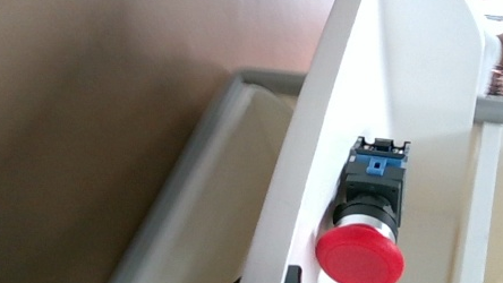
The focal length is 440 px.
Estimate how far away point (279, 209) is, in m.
0.14
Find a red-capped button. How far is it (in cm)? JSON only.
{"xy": [354, 254], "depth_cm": 18.4}
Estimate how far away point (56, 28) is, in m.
0.22
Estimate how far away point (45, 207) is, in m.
0.23
